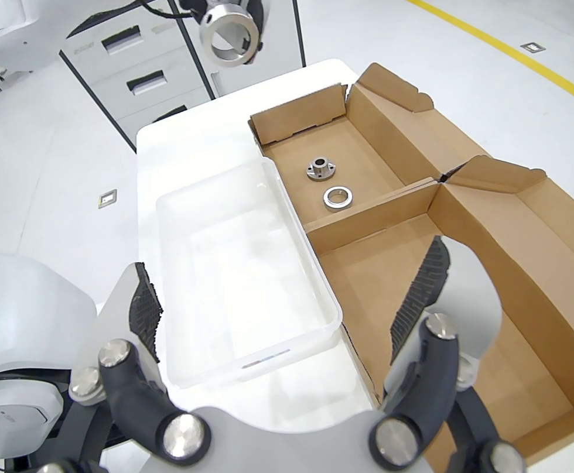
Prompt: What's the depth of the point at <519, 341> in this frame? (Unit: inches) A rough figure will do.
Response: 13

Prompt: From this vantage point, how far off is the point at <300, 160>? (Unit: inches) A rough figure will do.
Response: 23

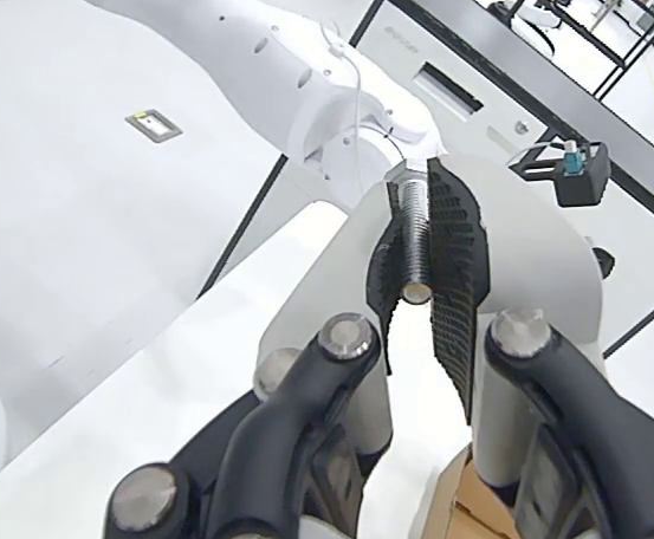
Prompt: What's the depth of the point at <576, 452> in this frame? (Unit: inches) A rough figure will do.
Response: 3

Prompt: From this vantage point, how far off is the point at <431, 37>? (Unit: inches) A rough figure will do.
Response: 36

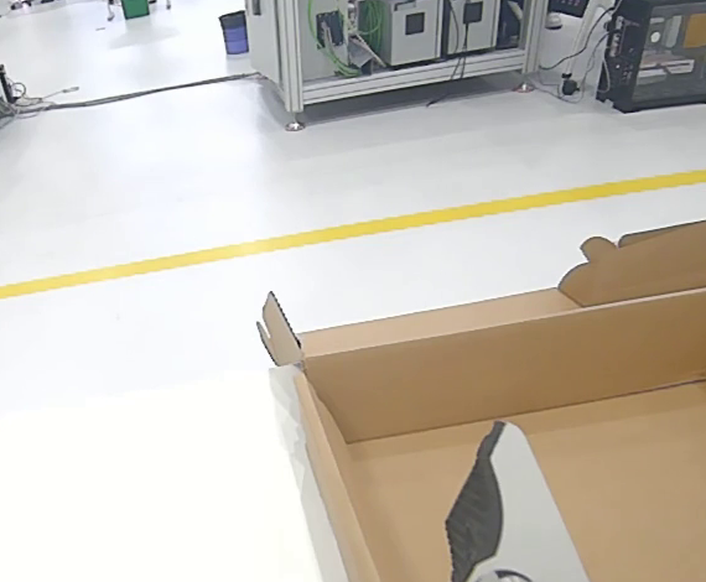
Prompt: What's the depth of the point at <513, 164> in this frame? (Unit: inches) A rough figure will do.
Response: 104

Prompt: From this vantage point, how far off is the point at <632, 344>? (Unit: inches) A rough figure will do.
Response: 18

